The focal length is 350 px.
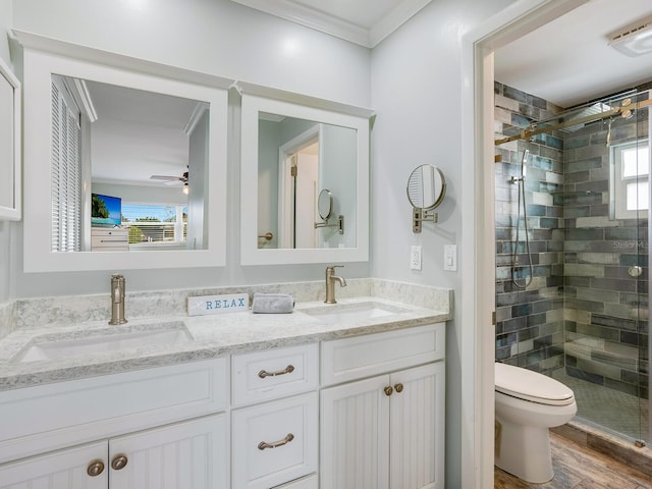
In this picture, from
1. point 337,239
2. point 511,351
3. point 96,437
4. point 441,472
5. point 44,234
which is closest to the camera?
point 96,437

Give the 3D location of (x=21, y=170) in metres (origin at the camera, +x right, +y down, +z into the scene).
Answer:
(-1.16, -0.28, 1.35)

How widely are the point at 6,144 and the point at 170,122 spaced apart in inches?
24.0

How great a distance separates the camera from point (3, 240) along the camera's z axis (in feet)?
4.21

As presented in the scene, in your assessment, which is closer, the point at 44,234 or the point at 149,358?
the point at 149,358

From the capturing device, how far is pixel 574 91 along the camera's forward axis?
9.02 ft

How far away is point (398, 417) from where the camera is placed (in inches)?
59.9

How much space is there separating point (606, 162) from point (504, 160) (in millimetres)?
688

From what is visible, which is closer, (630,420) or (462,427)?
(462,427)

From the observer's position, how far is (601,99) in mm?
2816

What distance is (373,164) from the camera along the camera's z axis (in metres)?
2.15

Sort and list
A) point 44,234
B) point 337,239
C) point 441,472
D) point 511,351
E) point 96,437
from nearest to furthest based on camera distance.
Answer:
1. point 96,437
2. point 44,234
3. point 441,472
4. point 337,239
5. point 511,351

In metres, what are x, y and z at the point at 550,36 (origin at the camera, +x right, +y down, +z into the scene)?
(1.31, -1.22, 2.06)

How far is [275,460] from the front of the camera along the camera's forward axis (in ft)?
4.15

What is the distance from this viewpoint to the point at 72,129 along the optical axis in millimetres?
1470

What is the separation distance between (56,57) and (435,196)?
170cm

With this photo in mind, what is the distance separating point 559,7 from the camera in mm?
1267

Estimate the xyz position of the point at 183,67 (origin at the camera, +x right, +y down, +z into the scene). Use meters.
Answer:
(-0.66, -0.82, 1.63)

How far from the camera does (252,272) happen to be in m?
1.82

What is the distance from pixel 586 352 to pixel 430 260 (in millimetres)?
1888

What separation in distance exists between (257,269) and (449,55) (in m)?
1.40

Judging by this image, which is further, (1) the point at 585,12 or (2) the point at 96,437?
(1) the point at 585,12

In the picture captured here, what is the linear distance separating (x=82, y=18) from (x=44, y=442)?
157cm
